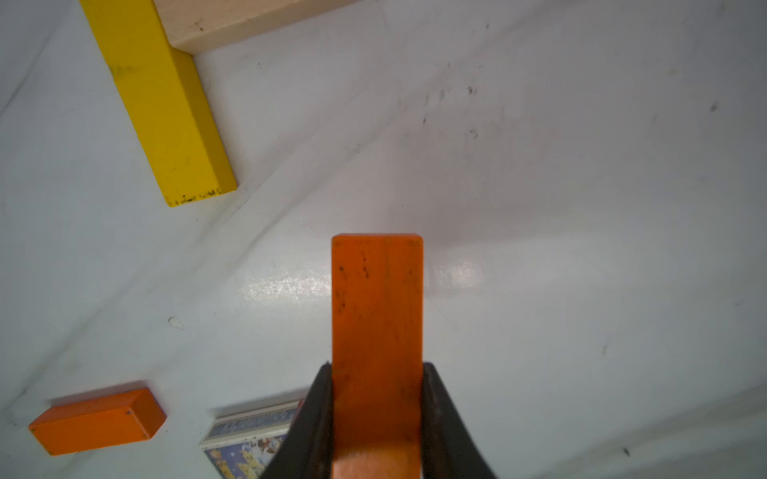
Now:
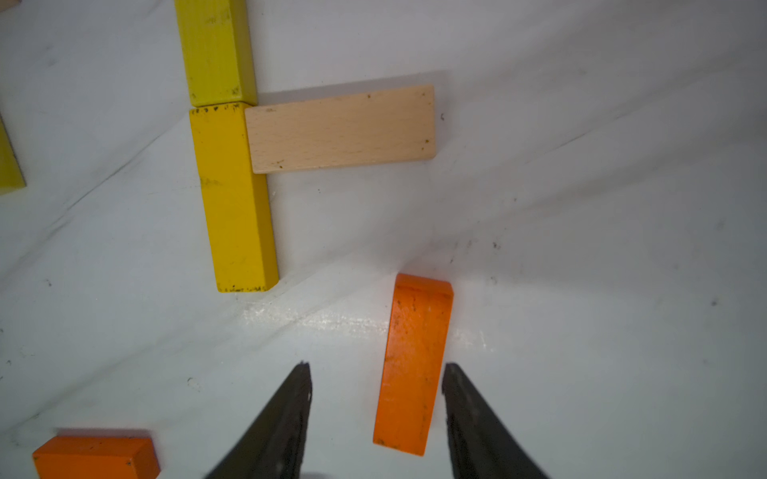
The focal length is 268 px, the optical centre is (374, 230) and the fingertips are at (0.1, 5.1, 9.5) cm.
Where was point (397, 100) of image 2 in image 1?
out of view
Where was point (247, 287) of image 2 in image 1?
[199, 194]
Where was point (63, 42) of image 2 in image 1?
out of view
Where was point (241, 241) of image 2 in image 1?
[178, 137]
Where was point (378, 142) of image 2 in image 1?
out of view
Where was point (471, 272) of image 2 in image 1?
[448, 131]
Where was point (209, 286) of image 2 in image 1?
[158, 202]
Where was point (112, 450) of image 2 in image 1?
[108, 404]
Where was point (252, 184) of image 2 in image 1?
[174, 62]
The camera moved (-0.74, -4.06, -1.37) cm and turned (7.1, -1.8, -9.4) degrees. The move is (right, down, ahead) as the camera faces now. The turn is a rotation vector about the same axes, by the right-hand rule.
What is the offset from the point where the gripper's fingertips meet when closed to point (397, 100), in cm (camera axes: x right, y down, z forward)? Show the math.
In image 1: out of view, so can't triangulate
Depth ~ 11.6 cm
Right of the camera ~ 1.0 cm
Down from the camera ~ -5.2 cm
From the fingertips = (right, down, depth) - fingertips = (1.0, -5.2, 11.6) - (0.1, 5.1, 9.5) = (0.9, -10.3, 2.1) cm
Between the fingers? no
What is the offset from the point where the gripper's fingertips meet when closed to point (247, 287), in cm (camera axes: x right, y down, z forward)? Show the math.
In image 1: (199, 194)
Lens distortion: small
Without the rotation = (199, 194) rotated by (-7.1, 1.8, 9.4) degrees = (218, 201)
Disparity in y = 201 - 287 = -86 px
Pixels from centre = 201 - 230 = -29 px
Depth = (focal length * move down - pixels from centre * move ahead) / disparity = (268 * (-4.06) - (-29) * (-1.37)) / (-86) = (-1088.08 - 39.73) / (-86) = -1127.81 / (-86) = 13.1 cm
Right of the camera ~ -6.2 cm
Down from the camera ~ 2.6 cm
From the fingertips = (right, down, depth) - fingertips = (-6.2, 2.6, 13.1) - (0.1, 5.1, 9.5) = (-6.3, -2.5, 3.6) cm
Between the fingers? no
